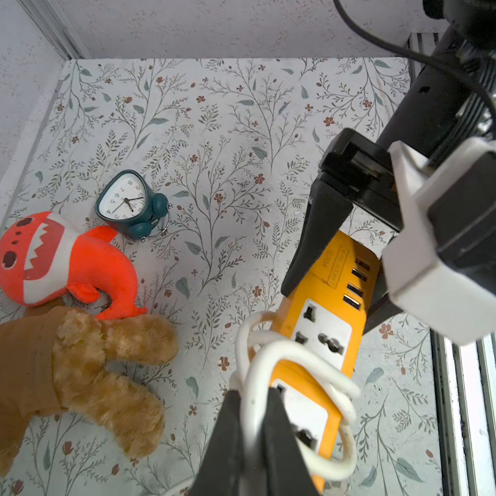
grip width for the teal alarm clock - 97 millimeters.
